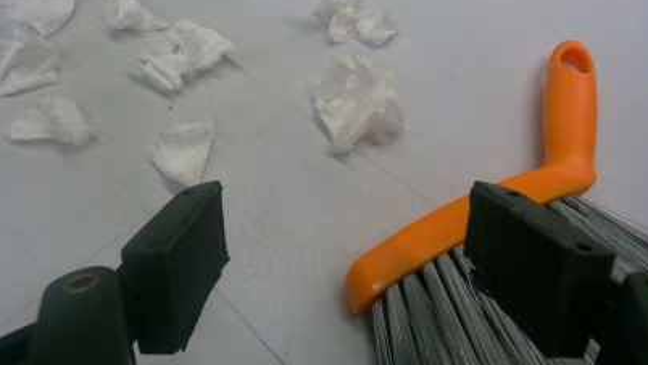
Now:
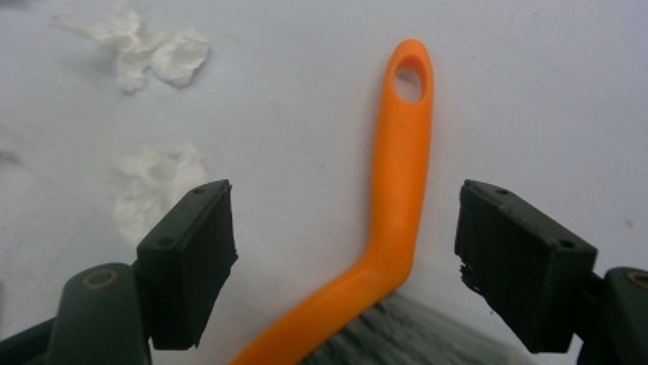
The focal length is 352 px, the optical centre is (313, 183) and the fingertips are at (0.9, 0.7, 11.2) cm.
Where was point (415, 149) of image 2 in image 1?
[585, 102]
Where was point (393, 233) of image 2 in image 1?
[576, 151]
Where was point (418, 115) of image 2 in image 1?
[585, 82]
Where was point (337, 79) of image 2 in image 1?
[504, 62]
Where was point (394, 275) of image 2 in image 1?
[583, 176]
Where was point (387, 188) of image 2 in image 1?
[563, 123]
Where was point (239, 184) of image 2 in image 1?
[420, 113]
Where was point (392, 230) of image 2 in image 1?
[575, 149]
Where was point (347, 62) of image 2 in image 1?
[512, 52]
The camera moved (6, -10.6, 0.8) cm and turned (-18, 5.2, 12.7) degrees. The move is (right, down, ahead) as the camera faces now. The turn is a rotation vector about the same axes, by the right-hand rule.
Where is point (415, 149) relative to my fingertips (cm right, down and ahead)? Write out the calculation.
Match in image 1: (585, 102)
Lens distortion: small
Without the rotation = (585, 102) rotated by (18, -5.2, -12.7) degrees = (536, -81)
Shift in y = -81 - 149 = -230 px
Pixels from centre = -81 - 183 = -264 px
Depth = (focal length * move down - pixels from centre * move ahead) / shift = (352 * (-10.6) - (-264) * 0.8) / (-230) = (-3731.2 - (-211.2)) / (-230) = -3520 / (-230) = 15.3 cm
Right of the camera = (x - centre x) * depth / focal length = (415 - 313) * 15.3 / 352 = 4.4 cm
Down from the camera = (y - centre y) * depth / focal length = (149 - 183) * 15.3 / 352 = -1.5 cm
From the fingertips = (right, down, depth) - fingertips = (4.4, -1.5, 15.3) - (0.9, 0.7, 11.2) = (3.5, -2.2, 4.1) cm
Would the fingertips close on that exact spot? no
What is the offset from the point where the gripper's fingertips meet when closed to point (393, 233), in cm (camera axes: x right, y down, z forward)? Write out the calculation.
Match in image 1: (576, 151)
Lens distortion: small
Without the rotation = (576, 151) rotated by (18, -5.2, -12.7) degrees = (528, -20)
Shift in y = -20 - 233 = -253 px
Pixels from centre = -20 - 183 = -203 px
Depth = (focal length * move down - pixels from centre * move ahead) / shift = (352 * (-10.6) - (-203) * 0.8) / (-253) = (-3731.2 - (-162.4)) / (-253) = -3568.8 / (-253) = 14.1 cm
Right of the camera = (x - centre x) * depth / focal length = (393 - 313) * 14.1 / 352 = 3.2 cm
Down from the camera = (y - centre y) * depth / focal length = (233 - 183) * 14.1 / 352 = 2.0 cm
From the fingertips = (right, down, depth) - fingertips = (3.2, 2.0, 14.1) - (0.9, 0.7, 11.2) = (2.3, 1.3, 2.9) cm
Would the fingertips close on that exact spot? no
